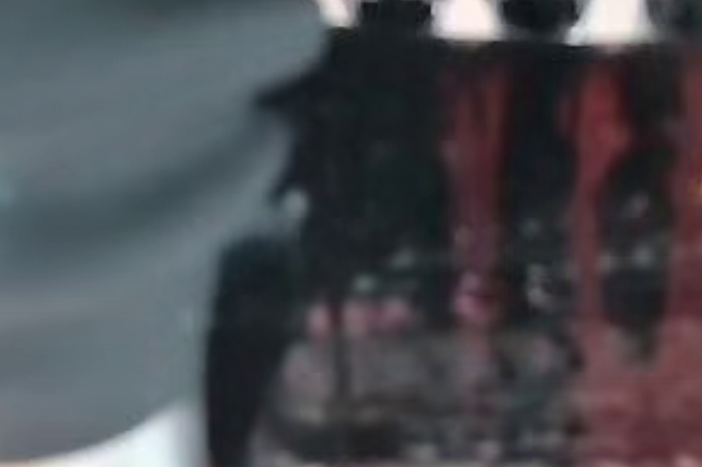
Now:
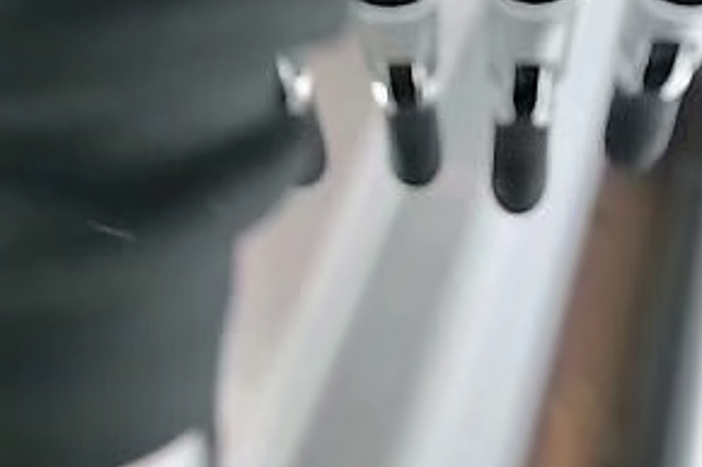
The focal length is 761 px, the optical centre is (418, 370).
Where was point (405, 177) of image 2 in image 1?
moved
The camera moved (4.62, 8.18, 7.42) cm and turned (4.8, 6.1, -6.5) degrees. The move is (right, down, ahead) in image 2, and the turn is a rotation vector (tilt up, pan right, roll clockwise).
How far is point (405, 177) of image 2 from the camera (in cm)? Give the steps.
In image 1: it moved, so can't triangulate
Estimated depth ≈ 17.2 cm
